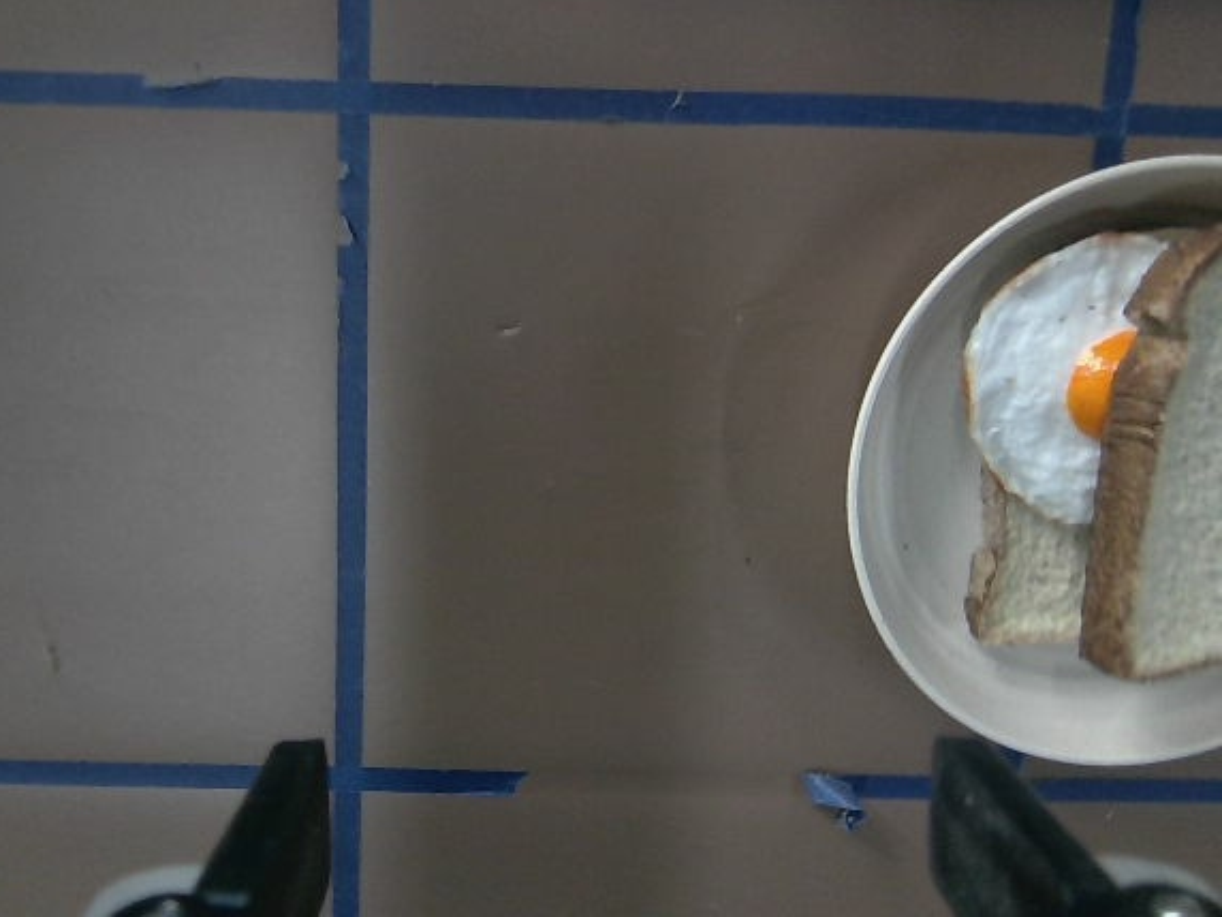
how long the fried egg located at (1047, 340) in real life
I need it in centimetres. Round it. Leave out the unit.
8
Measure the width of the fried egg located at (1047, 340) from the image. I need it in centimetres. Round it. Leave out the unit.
4
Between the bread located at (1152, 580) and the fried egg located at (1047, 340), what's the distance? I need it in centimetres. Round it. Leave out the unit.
8
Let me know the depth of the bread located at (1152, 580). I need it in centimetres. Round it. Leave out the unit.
30
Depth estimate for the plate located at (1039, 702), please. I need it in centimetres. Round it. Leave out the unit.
35
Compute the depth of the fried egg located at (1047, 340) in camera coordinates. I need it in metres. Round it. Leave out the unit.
0.30
